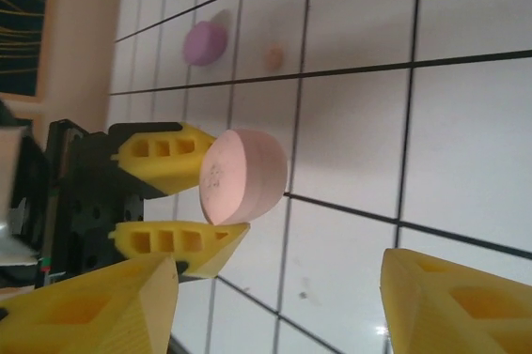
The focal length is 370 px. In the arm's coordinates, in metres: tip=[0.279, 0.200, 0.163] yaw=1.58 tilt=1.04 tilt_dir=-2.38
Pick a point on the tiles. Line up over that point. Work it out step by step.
Tiles: pixel (346, 143)
Spot straight below the gripper: (501, 236)
Error right in the image ~ -0.092 m
Error up in the image ~ 0.063 m
Image right, in the arm's axes = (cos(yaw), sin(yaw)) = (cos(1.58), sin(1.58)) = (-0.009, 1.000)
Image up, in the arm's axes = (-sin(yaw), cos(yaw)) = (-1.000, -0.009)
Move = error right * image right + error up * image up = -0.092 * (-0.009, 1.000) + 0.063 * (-1.000, -0.009) = (-0.062, -0.093) m
Target = tip + move = (0.279, 0.200) + (-0.062, -0.093) = (0.217, 0.107) m
Distance to move = sqrt((-0.062)**2 + (-0.093)**2) = 0.112 m
Lined up before the move (within 0.02 m)? 0.112 >= 0.02, so no
